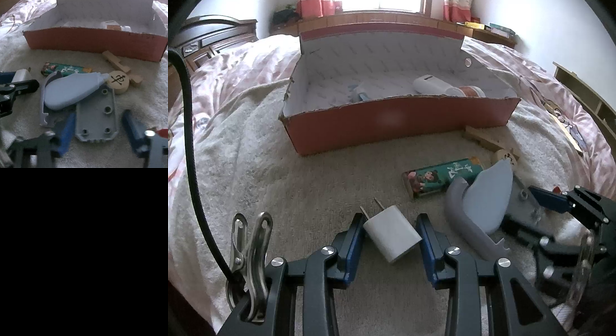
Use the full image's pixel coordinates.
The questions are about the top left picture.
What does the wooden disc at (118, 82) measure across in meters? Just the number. 0.031
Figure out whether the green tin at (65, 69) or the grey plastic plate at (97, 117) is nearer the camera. grey plastic plate
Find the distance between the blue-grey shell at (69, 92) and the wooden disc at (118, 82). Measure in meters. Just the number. 0.061
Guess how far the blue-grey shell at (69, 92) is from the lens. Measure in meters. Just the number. 0.120
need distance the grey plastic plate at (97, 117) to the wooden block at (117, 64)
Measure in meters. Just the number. 0.082
